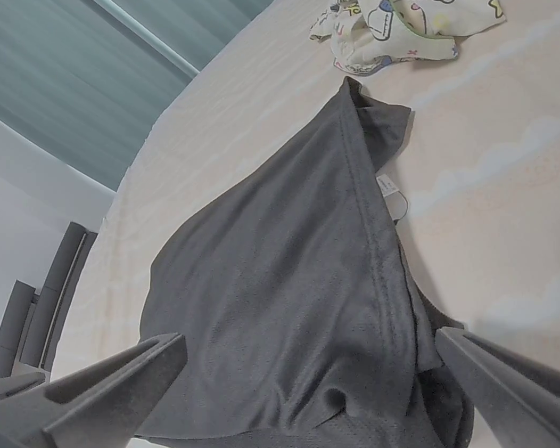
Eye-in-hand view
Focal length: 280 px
What depth does the camera see the spot at (102, 336) at?
A) 26cm
B) 46cm
B

Please identify which of the spot at (191, 63) and the spot at (143, 187) is nearest the camera.
A) the spot at (191, 63)
B) the spot at (143, 187)
B

Is the spot at (380, 300) nearer to the camera than the spot at (417, 117), or the other way round?
A) the spot at (417, 117)
B) the spot at (380, 300)
B

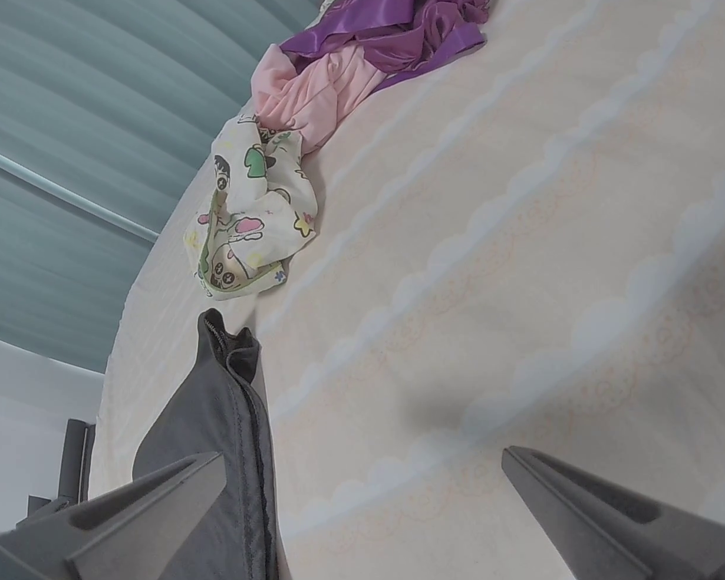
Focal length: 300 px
What depth does the camera see the spot at (327, 162) at?
A) 49cm
B) 12cm
C) 30cm
D) 19cm
C

Please identify which of the spot at (133, 315) and the spot at (144, 129) is nearest the camera.
A) the spot at (133, 315)
B) the spot at (144, 129)
A

Is the spot at (203, 339) nearer to the camera than the spot at (487, 522), or the other way round?
A) the spot at (487, 522)
B) the spot at (203, 339)
A

